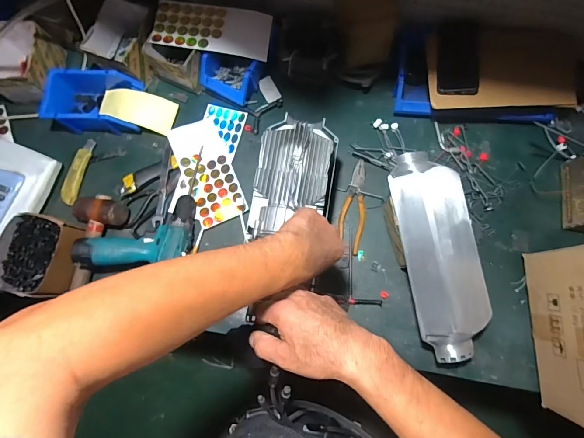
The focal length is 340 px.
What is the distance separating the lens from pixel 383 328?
2.246ft

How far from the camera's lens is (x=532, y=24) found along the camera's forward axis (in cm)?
65.4

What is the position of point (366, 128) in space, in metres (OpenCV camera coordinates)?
(0.170, -0.204, 0.759)

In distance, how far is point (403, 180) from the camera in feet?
2.003

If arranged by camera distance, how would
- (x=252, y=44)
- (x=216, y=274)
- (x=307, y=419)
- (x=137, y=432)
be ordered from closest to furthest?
(x=216, y=274), (x=307, y=419), (x=252, y=44), (x=137, y=432)

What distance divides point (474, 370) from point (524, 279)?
0.675ft

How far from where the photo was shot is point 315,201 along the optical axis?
56.4 cm

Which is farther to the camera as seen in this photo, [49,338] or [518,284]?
[518,284]

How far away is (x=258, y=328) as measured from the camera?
41.4 cm

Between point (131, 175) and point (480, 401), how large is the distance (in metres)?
1.742

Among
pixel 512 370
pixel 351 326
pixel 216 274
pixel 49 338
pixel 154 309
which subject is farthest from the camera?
pixel 512 370

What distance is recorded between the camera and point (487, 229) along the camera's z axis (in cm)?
69.9

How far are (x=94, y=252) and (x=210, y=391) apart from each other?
895 mm

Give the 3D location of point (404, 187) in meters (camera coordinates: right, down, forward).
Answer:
(0.205, -0.056, 0.607)

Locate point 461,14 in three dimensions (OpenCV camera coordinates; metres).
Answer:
(0.363, -0.437, 0.698)

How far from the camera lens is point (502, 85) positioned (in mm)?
670

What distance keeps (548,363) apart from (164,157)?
33.64 inches

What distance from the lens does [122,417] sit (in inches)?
49.37

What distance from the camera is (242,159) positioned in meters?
0.768

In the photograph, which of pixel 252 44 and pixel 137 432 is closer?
pixel 252 44

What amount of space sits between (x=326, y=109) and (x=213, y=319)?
0.603 m

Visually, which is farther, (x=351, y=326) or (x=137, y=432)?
(x=137, y=432)

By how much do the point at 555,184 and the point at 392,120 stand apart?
379 mm
